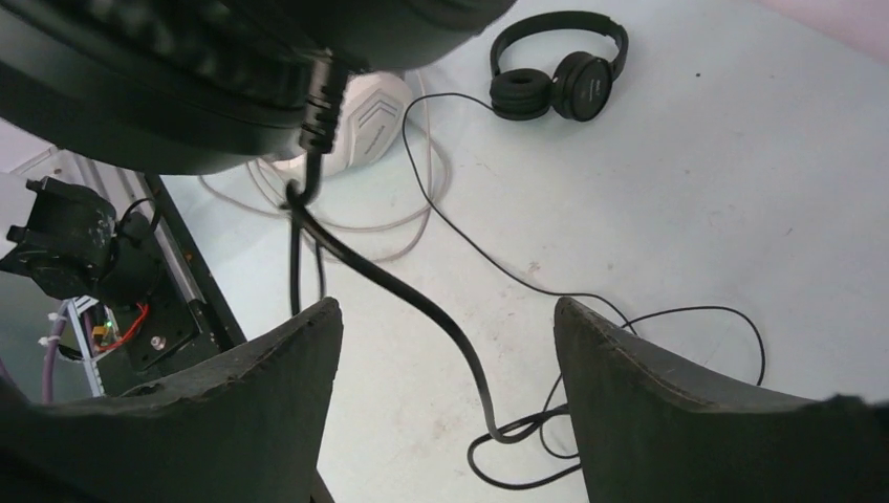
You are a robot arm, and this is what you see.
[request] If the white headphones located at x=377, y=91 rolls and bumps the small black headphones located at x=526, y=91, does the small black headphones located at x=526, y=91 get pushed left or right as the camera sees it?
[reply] Right.
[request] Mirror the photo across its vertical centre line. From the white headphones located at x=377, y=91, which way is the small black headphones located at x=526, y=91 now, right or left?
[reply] Left.
